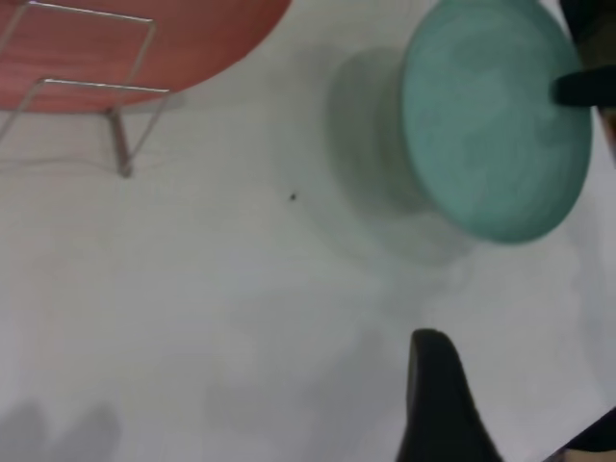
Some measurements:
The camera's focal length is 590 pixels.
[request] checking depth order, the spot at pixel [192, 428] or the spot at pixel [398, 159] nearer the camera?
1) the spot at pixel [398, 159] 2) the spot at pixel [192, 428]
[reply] 2) the spot at pixel [192, 428]
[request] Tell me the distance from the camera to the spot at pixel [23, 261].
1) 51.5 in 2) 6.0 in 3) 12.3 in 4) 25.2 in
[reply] 3) 12.3 in
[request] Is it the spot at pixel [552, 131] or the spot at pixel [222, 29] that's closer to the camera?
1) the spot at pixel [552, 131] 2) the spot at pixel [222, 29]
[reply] 2) the spot at pixel [222, 29]
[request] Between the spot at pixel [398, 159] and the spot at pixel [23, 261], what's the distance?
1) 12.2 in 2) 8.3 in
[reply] 1) 12.2 in
